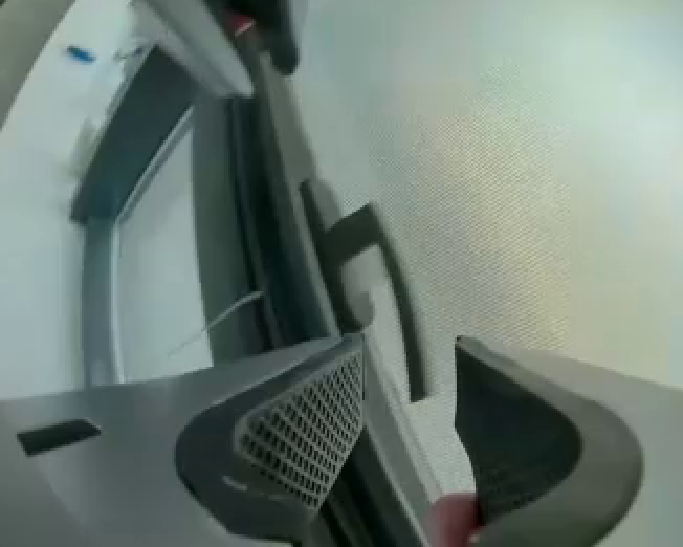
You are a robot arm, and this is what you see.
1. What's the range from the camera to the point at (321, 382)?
3.8 inches
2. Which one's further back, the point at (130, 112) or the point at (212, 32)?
The point at (130, 112)
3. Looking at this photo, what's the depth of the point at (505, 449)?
3.3 inches
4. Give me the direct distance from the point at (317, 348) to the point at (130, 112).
25.9 inches
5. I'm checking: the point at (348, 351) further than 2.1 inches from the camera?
Yes
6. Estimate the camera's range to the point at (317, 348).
4.4 inches
